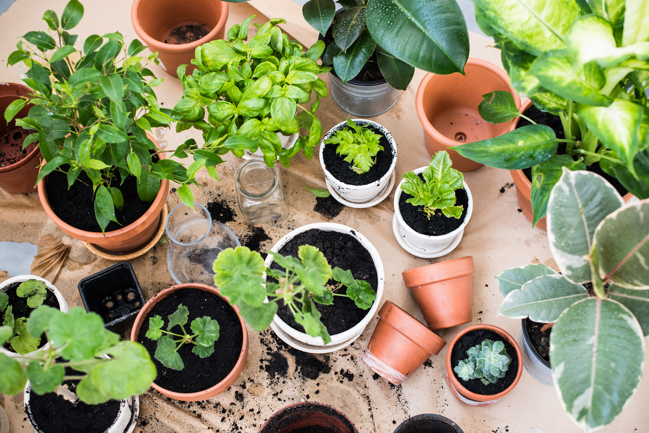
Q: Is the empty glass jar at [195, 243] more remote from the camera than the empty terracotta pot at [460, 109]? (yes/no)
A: no
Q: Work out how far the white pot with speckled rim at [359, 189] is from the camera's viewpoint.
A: The white pot with speckled rim at [359, 189] has a depth from the camera of 84.4 cm.
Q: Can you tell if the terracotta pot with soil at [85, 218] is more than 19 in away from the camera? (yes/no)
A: yes
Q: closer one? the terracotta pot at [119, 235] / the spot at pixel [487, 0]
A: Of the terracotta pot at [119, 235] and the spot at pixel [487, 0], the lower depth value goes to the spot at pixel [487, 0].
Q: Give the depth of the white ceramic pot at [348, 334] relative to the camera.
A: Measured from the camera, the white ceramic pot at [348, 334] is 74.2 cm away.
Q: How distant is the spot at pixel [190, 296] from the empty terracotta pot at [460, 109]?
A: Straight-line distance, the empty terracotta pot at [460, 109] to the spot at pixel [190, 296]: 51.2 cm.
